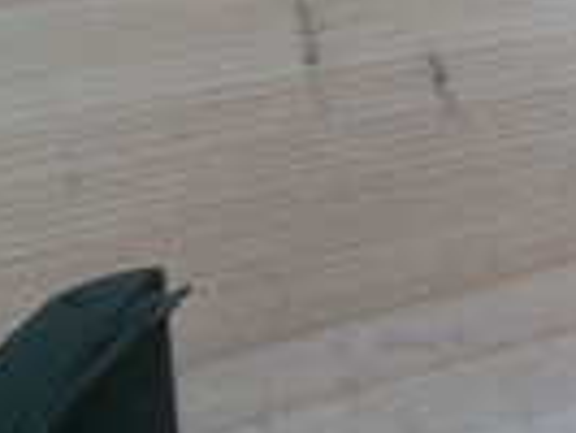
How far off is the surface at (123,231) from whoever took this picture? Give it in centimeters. 15.2 centimetres
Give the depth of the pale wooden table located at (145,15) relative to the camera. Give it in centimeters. 18.0 centimetres
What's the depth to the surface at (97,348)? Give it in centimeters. 7.9 centimetres
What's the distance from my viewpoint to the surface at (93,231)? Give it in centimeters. 15.3 centimetres
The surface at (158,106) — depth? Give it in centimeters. 16.7 centimetres
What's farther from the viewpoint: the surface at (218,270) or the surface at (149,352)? The surface at (218,270)
